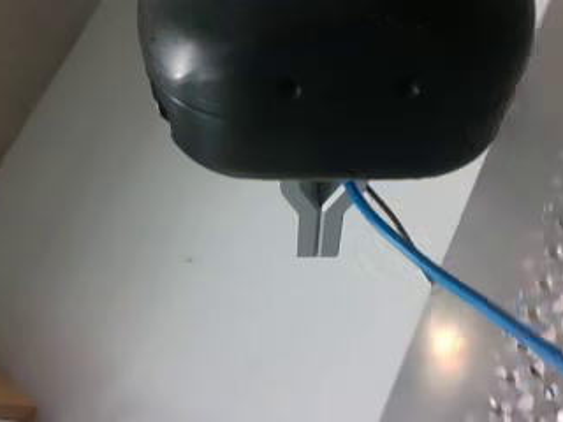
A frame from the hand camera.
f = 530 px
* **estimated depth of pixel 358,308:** 1.1 m.
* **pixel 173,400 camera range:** 1.2 m.
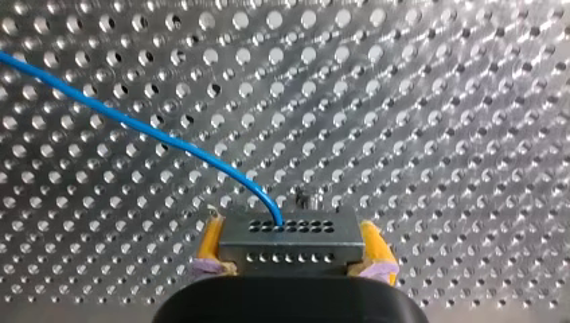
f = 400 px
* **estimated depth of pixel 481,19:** 0.2 m.
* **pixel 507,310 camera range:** 0.3 m.
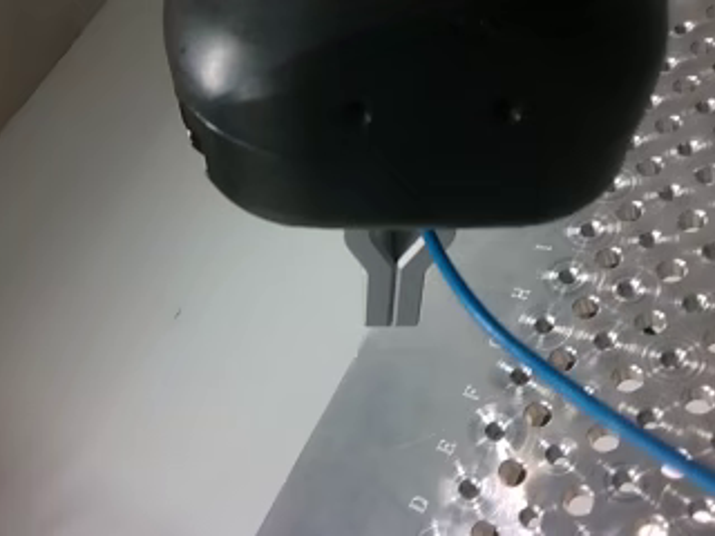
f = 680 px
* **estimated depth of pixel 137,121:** 1.8 m.
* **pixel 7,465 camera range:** 1.3 m.
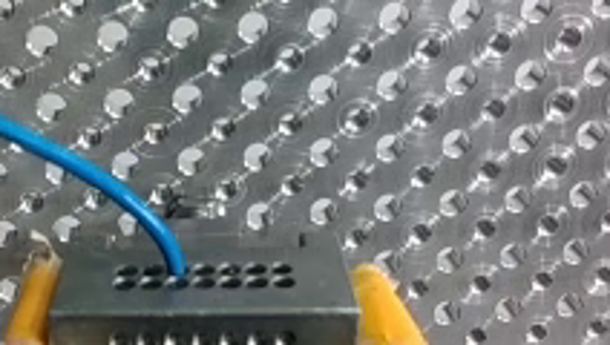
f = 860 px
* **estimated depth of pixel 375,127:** 0.3 m.
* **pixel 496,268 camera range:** 0.3 m.
